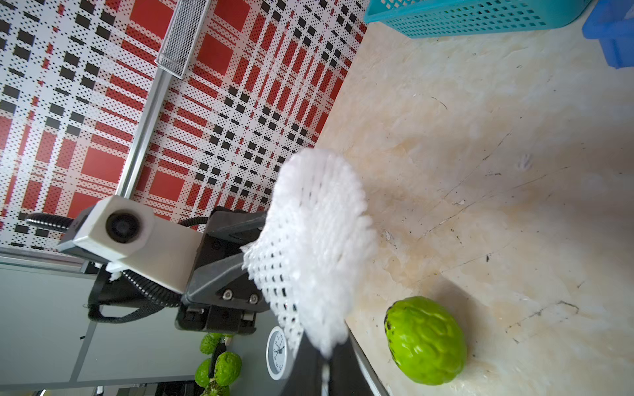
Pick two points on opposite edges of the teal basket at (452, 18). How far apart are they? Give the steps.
Actual span: about 30.2 cm
Edge pixels: (364, 18), (575, 18)
Span in pixels = 575 - 364 = 211 px
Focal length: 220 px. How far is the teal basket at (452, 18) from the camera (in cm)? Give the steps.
Distance from the camera = focal length * actual span / span in pixels = 220 * 30.2 / 211 = 31.5 cm
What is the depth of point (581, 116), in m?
0.218
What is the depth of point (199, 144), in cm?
62.5
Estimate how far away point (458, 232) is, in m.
0.277
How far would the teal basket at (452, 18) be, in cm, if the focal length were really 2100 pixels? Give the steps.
Distance from the camera = focal length * actual span / span in pixels = 2100 * 30.2 / 211 = 300.6 cm
